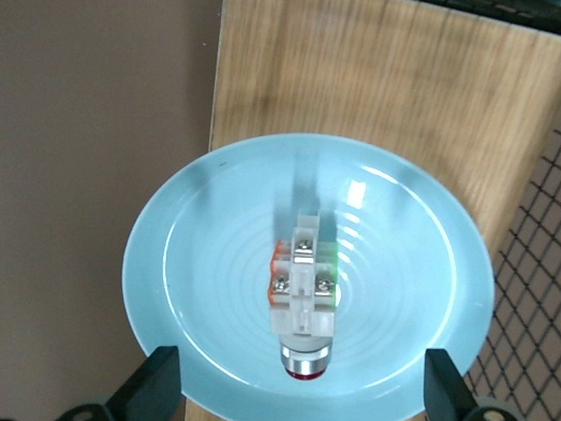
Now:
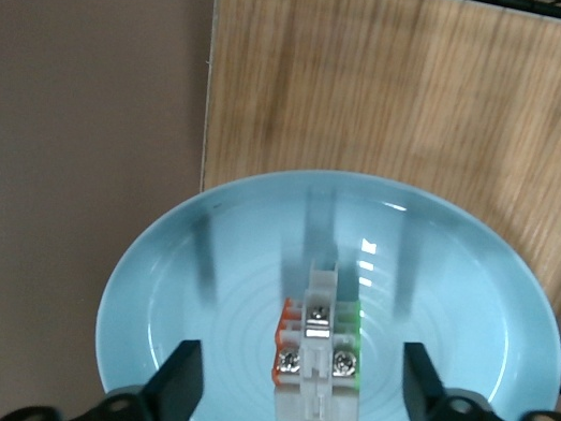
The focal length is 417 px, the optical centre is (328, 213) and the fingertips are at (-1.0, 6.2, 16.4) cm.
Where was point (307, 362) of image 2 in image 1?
[295, 282]
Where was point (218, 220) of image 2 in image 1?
[223, 176]
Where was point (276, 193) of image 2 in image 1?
[271, 153]
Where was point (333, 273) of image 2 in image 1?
[315, 217]
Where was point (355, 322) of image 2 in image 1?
[333, 256]
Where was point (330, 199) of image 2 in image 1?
[315, 159]
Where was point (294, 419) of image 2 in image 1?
[284, 331]
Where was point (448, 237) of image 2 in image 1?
[408, 191]
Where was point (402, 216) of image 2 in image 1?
[372, 173]
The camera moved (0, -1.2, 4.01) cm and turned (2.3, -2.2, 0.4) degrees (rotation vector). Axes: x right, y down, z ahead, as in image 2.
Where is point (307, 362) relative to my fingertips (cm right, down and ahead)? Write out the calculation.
Match in image 1: (295, 282)
Lens distortion: small
With the camera's turn undone = (295, 282) rotated by (-2.3, 2.2, -0.4) degrees = (311, 299)
Disparity in y = 299 - 362 = -63 px
Pixels from centre = 299 - 213 = 86 px
Depth = (focal length · move down - pixels from centre · move ahead) / disparity = (417 · (-1.2) - 86 · 4.01) / (-63) = (-500.4 - 344.86) / (-63) = -845.26 / (-63) = 13.4 cm
Right of the camera = (x - centre x) · depth / focal length = (307 - 328) · 13.4 / 417 = -0.7 cm
Down from the camera = (y - centre y) · depth / focal length = (362 - 213) · 13.4 / 417 = 4.8 cm
Offset = (right, down, depth) - fingertips = (-0.7, 4.8, 13.4) - (-1.0, 6.2, 16.4) = (0.3, -1.4, -3.0) cm
Between the fingers? maybe
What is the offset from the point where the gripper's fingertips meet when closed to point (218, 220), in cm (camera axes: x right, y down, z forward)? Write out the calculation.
Match in image 1: (223, 176)
Lens distortion: small
With the camera's turn undone = (223, 176) rotated by (-2.3, 2.2, -0.4) degrees = (240, 194)
Disparity in y = 194 - 220 = -26 px
Pixels from centre = 194 - 213 = -19 px
Depth = (focal length · move down - pixels from centre · move ahead) / disparity = (417 · (-1.2) - (-19) · 4.01) / (-26) = (-500.4 - (-76.19)) / (-26) = -424.21 / (-26) = 16.3 cm
Right of the camera = (x - centre x) · depth / focal length = (218 - 328) · 16.3 / 417 = -4.3 cm
Down from the camera = (y - centre y) · depth / focal length = (220 - 213) · 16.3 / 417 = 0.3 cm
Offset = (right, down, depth) - fingertips = (-4.3, 0.3, 16.3) - (-1.0, 6.2, 16.4) = (-3.3, -5.9, -0.1) cm
Between the fingers? no
